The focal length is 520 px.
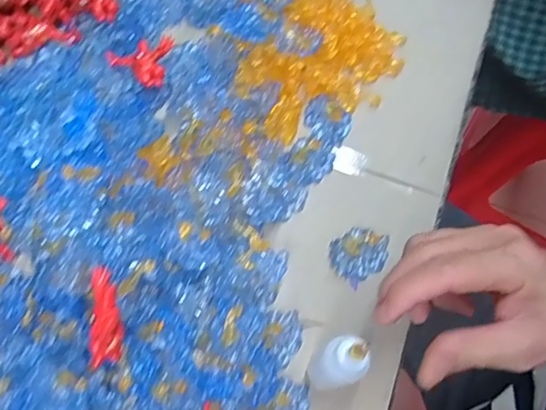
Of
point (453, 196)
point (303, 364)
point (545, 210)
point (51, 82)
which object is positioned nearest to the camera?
point (303, 364)

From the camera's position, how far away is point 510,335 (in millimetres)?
265

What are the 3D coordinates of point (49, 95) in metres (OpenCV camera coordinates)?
(-0.153, -0.076, 0.360)

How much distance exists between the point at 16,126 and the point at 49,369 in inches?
6.27

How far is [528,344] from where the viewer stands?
263 millimetres

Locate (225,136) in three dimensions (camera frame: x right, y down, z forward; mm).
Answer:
(-32, -46, 346)

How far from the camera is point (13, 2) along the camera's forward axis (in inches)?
14.48

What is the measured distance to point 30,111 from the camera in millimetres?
354

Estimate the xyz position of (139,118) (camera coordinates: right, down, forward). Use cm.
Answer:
(-9.2, -6.1, 36.1)

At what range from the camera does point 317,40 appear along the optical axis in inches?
14.87

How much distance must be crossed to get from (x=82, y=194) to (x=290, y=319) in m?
0.15

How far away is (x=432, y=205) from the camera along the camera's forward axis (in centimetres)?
35.8

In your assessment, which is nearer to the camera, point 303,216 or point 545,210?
point 303,216

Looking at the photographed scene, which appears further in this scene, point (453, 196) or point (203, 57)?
point (453, 196)

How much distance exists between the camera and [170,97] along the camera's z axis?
1.230ft

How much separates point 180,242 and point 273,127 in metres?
0.11

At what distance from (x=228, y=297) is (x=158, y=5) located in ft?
0.74

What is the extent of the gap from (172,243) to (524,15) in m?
0.46

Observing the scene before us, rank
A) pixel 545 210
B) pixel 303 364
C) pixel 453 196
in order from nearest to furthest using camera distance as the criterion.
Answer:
pixel 303 364
pixel 453 196
pixel 545 210

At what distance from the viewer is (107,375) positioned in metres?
0.30

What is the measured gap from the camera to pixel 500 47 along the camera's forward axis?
1.799 feet

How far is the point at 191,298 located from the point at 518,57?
1.466 feet

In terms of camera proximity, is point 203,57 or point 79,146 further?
point 203,57
